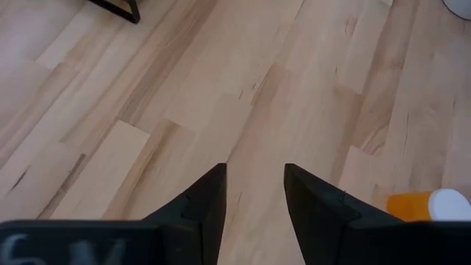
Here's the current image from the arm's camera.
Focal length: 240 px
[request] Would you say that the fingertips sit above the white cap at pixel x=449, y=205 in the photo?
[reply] yes
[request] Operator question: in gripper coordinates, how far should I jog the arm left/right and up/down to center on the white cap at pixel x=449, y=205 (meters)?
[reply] right by 0.209 meters and down by 0.096 meters
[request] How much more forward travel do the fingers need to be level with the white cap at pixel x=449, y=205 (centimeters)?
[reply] 10.9 centimeters
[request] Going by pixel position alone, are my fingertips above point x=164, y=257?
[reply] yes
